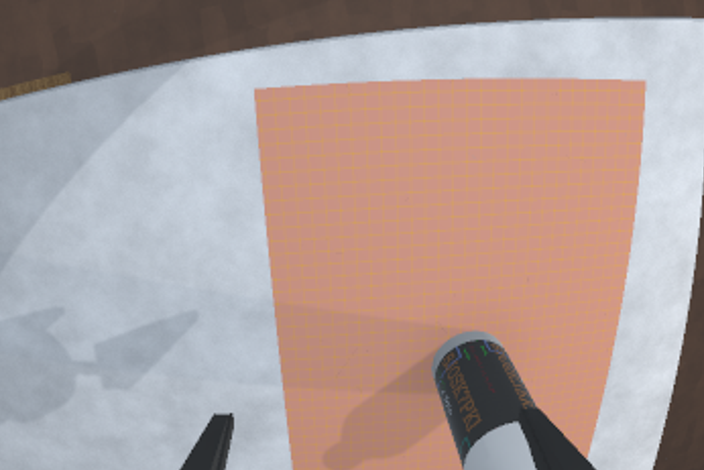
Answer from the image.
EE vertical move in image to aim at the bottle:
down
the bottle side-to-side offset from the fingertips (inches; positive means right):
4
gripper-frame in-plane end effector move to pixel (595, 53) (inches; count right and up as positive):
(7, 4)
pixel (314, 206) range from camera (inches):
17
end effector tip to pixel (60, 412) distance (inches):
17
